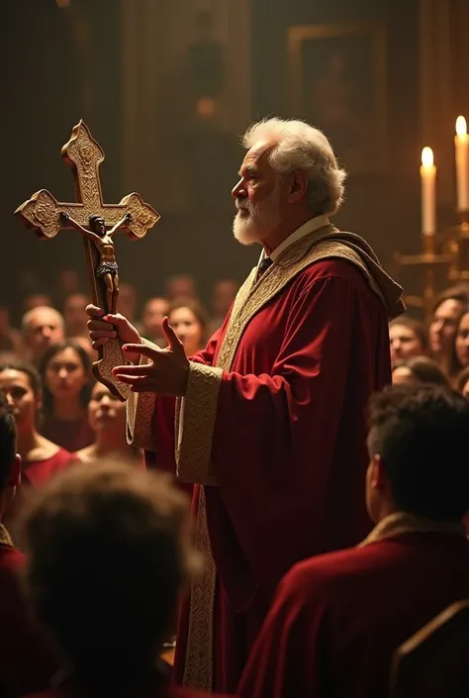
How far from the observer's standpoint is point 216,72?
24772 millimetres

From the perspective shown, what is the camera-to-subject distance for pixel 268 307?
6.42 meters

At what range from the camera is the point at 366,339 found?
608cm

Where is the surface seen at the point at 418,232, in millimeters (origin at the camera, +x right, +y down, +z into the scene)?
(2345, -1492, 23911)

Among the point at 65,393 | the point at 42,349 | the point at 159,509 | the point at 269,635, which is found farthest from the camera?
the point at 42,349

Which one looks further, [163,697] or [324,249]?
[324,249]

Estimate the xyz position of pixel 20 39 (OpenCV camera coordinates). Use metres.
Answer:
(-2.87, -4.14, 25.04)

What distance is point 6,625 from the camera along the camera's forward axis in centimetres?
364

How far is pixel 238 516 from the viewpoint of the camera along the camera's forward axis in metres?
5.79

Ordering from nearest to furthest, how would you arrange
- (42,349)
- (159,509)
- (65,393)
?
(159,509)
(65,393)
(42,349)

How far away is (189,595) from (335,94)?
18323 mm

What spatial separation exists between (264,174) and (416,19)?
56.9 feet

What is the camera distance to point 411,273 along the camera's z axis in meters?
23.3

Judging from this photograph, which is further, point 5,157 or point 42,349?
point 5,157

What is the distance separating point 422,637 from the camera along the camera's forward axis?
3418 millimetres

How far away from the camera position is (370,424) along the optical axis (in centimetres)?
427

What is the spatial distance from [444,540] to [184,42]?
21356 mm

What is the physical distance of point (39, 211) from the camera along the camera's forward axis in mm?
6047

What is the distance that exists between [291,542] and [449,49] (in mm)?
17833

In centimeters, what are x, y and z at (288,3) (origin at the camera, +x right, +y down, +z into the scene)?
(70, -447, 2421)

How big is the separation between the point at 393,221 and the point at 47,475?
1471 centimetres

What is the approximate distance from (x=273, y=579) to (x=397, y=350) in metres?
6.22

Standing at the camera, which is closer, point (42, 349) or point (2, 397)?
point (2, 397)
